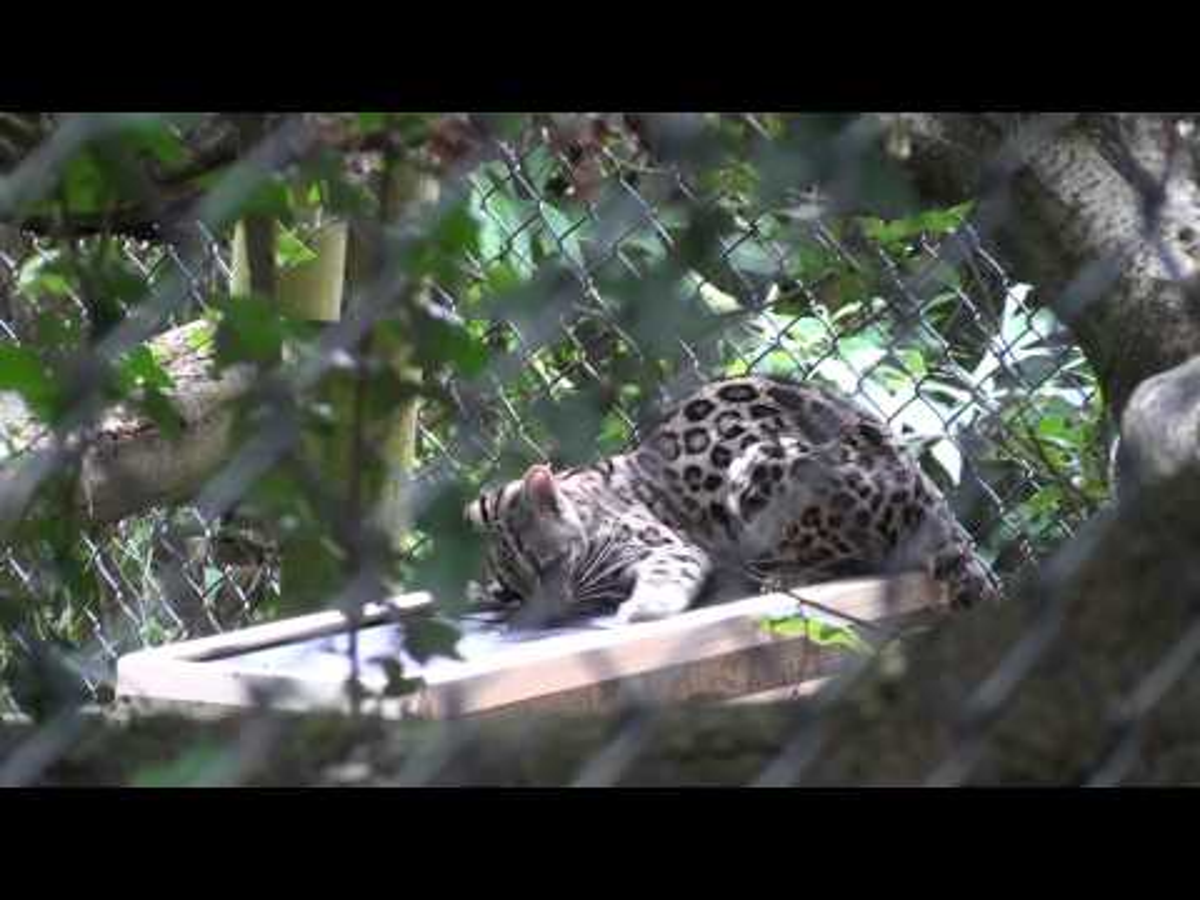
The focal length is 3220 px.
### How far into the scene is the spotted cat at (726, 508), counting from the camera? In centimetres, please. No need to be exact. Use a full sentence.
Relative to the camera, the spotted cat at (726, 508) sits at a depth of 401 centimetres.

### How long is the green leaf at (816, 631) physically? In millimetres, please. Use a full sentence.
The object referred to as the green leaf at (816, 631) is roughly 108 millimetres long.

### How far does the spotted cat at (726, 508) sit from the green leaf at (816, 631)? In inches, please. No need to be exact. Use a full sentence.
The distance from the green leaf at (816, 631) to the spotted cat at (726, 508) is 33 inches.

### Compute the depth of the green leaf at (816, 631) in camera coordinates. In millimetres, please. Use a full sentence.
The distance between the lens and the green leaf at (816, 631) is 3176 millimetres.

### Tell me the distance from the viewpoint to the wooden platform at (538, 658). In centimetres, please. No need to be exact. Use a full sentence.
The range from the camera to the wooden platform at (538, 658) is 316 centimetres.

